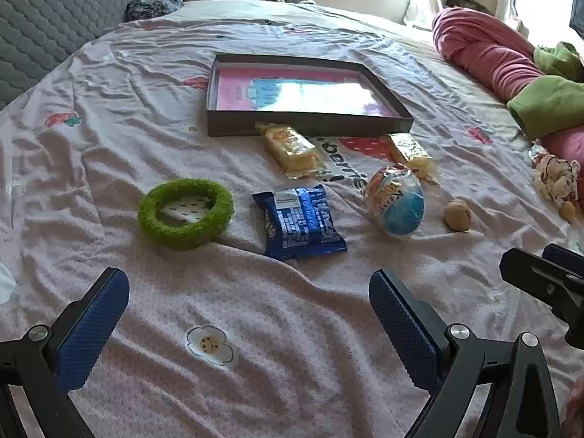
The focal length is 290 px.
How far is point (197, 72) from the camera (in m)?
0.52
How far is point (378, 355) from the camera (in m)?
0.16
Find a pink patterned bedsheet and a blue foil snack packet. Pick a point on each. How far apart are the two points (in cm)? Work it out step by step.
Pink patterned bedsheet: at (256, 404), depth ≈ 13.8 cm
Blue foil snack packet: at (299, 223), depth ≈ 23.4 cm
Gap in the image plane ≈ 10.8 cm
Depth gap = 23.4 - 13.8 = 9.6 cm
Distance = √(gap in the image plane² + depth gap²) = √(10.8² + 9.6²) = 14.4 cm
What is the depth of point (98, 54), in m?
0.59
